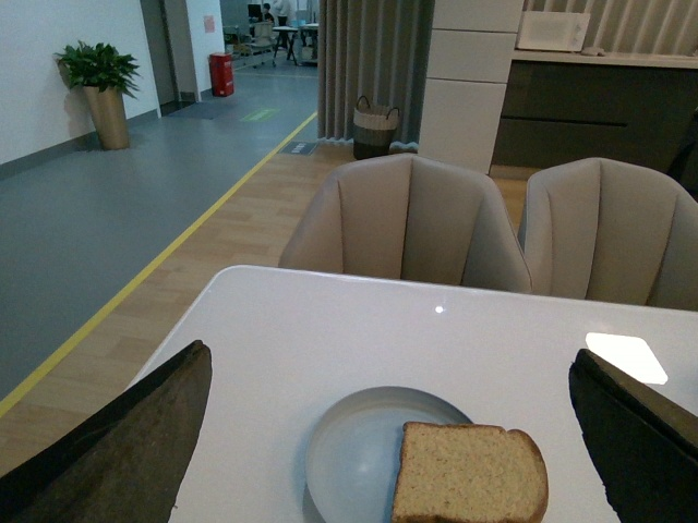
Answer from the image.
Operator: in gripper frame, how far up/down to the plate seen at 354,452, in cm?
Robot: 34.7 down
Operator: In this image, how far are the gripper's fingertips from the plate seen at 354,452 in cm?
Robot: 41.9
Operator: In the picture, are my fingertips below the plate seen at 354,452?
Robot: no
